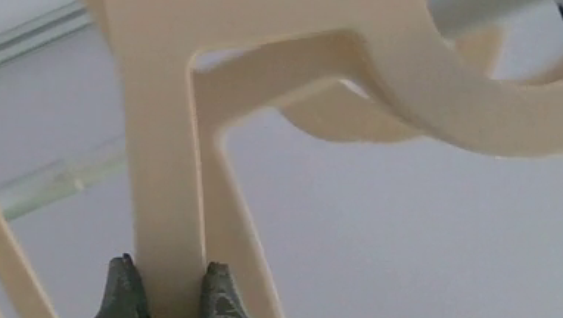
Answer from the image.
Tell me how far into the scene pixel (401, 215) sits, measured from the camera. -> About 83.3 cm
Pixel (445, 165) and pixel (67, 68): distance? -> About 49.7 cm
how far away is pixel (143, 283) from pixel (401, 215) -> About 73.7 cm
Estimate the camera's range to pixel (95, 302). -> About 77.5 cm
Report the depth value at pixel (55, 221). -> About 77.5 cm
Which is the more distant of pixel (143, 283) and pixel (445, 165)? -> Pixel (445, 165)
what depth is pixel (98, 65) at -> About 78.9 cm
